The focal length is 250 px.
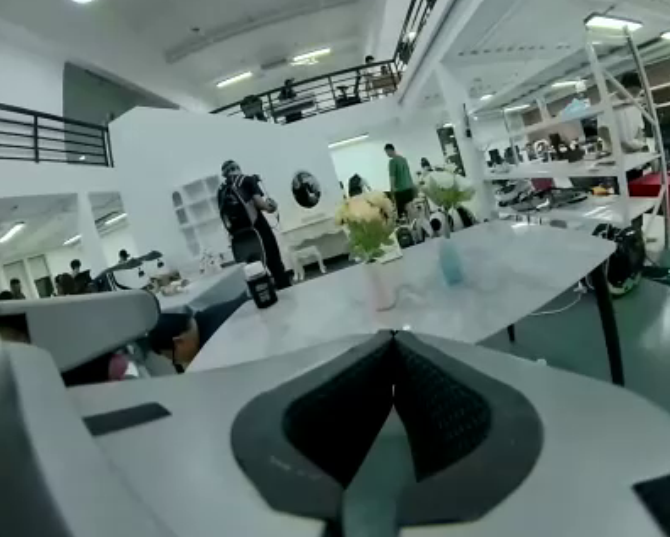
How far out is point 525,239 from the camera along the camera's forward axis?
0.677 m

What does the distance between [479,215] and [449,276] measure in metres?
2.840

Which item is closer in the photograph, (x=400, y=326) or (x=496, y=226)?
(x=400, y=326)

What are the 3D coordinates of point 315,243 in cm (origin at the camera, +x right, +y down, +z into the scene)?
(-29.6, -37.2, 389.6)

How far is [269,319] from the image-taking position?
85.7 cm

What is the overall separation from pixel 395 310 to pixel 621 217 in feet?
5.765

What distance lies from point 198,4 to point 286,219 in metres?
4.942

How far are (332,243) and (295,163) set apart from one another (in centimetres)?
137.1

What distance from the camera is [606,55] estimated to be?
2.505ft

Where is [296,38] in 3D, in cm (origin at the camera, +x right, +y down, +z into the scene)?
(-126.7, -551.2, 481.5)

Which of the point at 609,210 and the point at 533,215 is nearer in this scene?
the point at 609,210

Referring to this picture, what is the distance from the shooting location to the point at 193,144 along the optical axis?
143.64 inches

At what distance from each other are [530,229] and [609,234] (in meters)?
0.969

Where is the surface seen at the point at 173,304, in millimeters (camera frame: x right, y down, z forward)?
(-940, 234, 1465)

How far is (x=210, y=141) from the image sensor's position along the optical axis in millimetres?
3649

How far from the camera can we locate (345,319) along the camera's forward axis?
686 mm

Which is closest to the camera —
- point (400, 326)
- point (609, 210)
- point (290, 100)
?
point (400, 326)

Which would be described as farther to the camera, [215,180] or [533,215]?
[215,180]

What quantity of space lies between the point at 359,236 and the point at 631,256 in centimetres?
164.1

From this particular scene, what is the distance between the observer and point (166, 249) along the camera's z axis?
13.279ft

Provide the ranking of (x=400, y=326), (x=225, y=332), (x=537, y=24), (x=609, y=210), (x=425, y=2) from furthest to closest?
(x=425, y=2), (x=537, y=24), (x=609, y=210), (x=225, y=332), (x=400, y=326)

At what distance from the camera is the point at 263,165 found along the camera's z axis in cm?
376.7

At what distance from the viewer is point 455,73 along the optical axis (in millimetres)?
2444
